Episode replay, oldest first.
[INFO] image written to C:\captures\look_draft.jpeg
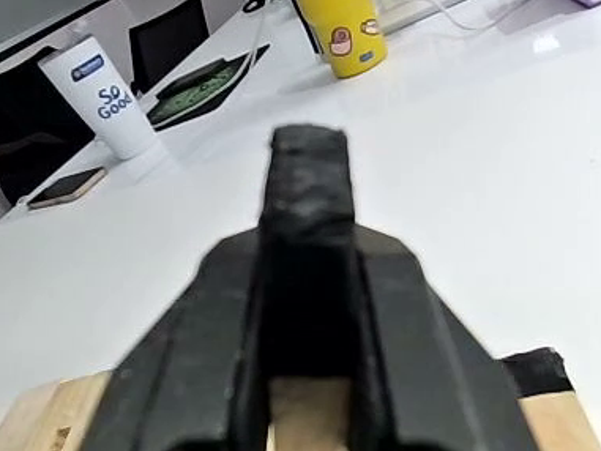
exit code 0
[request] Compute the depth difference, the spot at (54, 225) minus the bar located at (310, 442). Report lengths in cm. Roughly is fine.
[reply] about 53 cm
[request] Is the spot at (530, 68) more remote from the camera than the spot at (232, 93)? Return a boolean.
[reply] false
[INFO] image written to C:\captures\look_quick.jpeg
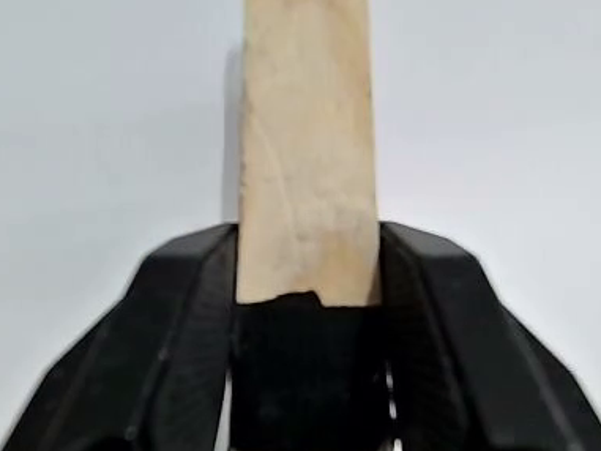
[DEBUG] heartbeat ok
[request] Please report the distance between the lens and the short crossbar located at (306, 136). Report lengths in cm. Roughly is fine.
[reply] about 10 cm
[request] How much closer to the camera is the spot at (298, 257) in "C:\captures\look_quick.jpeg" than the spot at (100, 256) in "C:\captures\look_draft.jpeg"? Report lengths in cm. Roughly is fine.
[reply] 38 cm
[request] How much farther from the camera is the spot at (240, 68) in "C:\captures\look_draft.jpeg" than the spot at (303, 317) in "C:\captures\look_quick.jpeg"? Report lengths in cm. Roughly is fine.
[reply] 78 cm
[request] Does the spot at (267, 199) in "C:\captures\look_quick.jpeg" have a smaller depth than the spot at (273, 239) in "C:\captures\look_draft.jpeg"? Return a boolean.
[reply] false
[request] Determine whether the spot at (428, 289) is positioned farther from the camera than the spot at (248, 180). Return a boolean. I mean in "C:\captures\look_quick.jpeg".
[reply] false
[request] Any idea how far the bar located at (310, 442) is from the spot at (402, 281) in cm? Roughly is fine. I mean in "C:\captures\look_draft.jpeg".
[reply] about 3 cm
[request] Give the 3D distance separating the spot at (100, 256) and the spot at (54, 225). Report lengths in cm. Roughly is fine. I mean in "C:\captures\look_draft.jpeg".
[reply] about 19 cm
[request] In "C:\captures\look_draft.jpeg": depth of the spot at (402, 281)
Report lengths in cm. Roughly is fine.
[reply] about 8 cm
